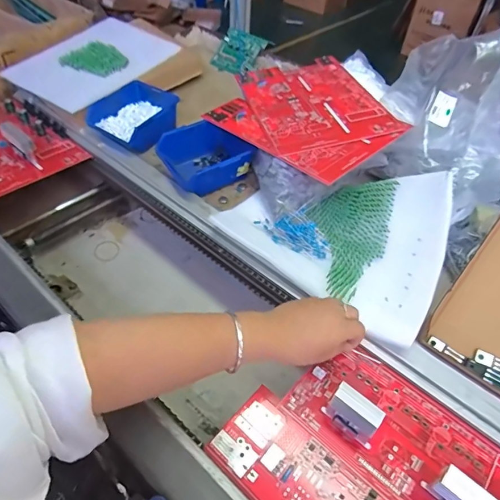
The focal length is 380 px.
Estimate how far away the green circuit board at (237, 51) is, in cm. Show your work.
Endpoints: (249, 33), (228, 72)
Actual size ≈ 10.4 cm
Size in pixels = √((249 - 228)² + (72 - 33)²) = 44 px
Depth = focal length · actual size / size in pixels = 380 · 10.4 / 44 = 89.8 cm
